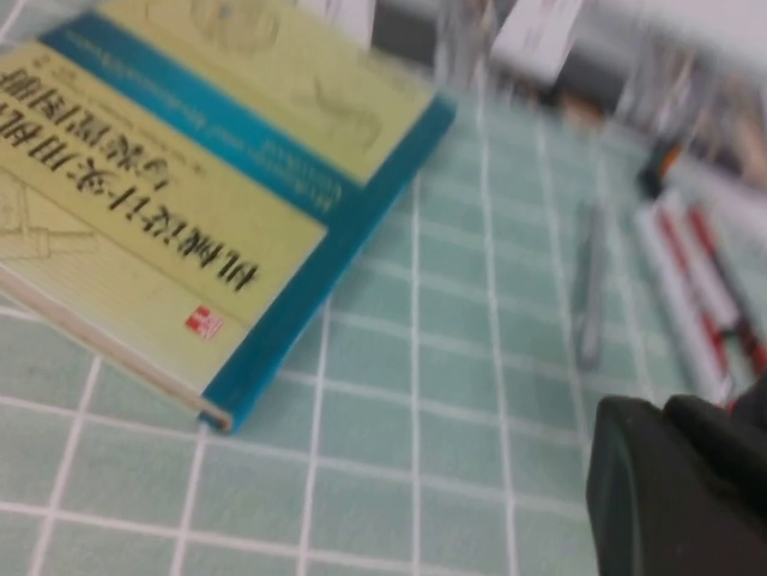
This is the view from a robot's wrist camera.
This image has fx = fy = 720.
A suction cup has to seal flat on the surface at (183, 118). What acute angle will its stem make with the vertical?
Around 2°.
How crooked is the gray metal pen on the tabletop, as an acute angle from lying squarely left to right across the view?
Around 76°.
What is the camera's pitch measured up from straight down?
Around 39°.
